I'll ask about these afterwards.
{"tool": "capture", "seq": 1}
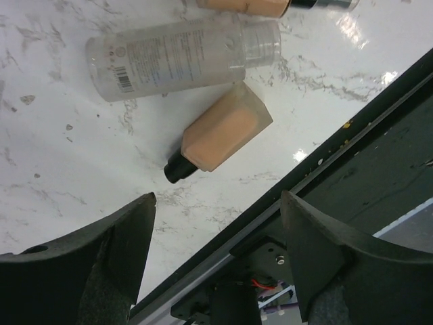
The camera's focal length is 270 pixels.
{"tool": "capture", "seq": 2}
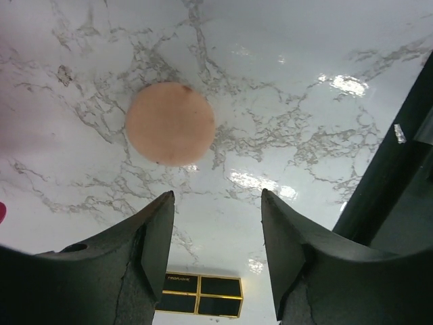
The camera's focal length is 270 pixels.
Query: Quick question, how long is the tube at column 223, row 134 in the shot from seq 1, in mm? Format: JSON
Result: {"estimate_mm": 98}
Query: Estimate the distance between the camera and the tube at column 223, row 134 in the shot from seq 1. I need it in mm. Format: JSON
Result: {"estimate_mm": 196}
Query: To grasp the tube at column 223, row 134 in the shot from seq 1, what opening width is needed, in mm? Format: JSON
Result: {"estimate_mm": 39}
